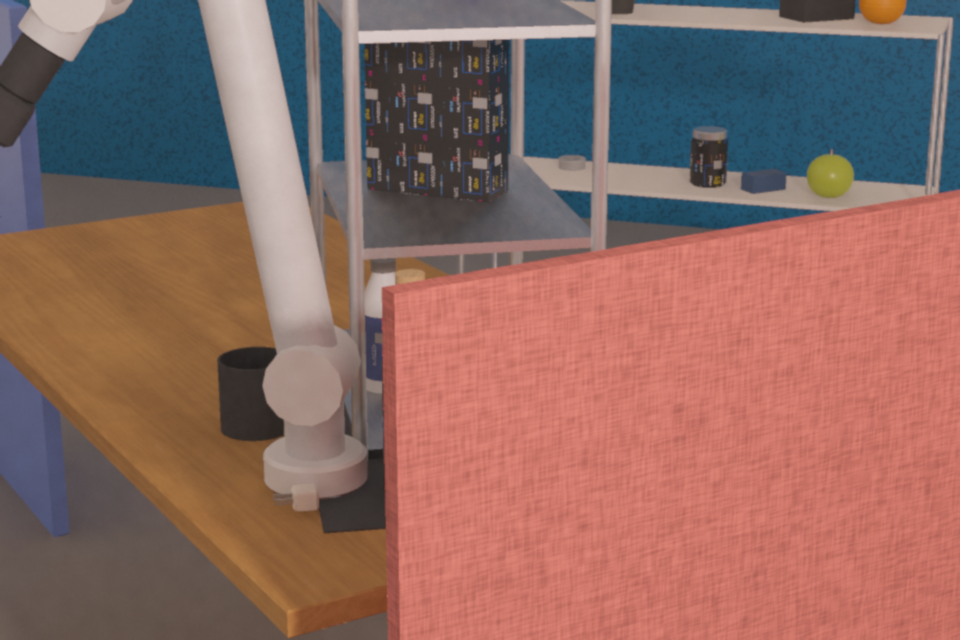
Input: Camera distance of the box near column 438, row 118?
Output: Approximately 1.96 m.
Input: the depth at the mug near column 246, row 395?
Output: 1.89 m from the camera.
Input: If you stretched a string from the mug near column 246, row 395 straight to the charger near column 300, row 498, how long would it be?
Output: It's about 0.21 m.
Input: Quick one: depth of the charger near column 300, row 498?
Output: 1.71 m or so.
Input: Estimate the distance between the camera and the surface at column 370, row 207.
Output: 1.94 m from the camera.
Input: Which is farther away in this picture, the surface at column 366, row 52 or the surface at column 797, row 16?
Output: Looks like the surface at column 797, row 16.
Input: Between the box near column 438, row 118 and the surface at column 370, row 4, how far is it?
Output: roughly 0.15 m
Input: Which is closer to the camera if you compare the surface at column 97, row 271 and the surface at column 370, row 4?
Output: It looks like the surface at column 370, row 4 is nearer.
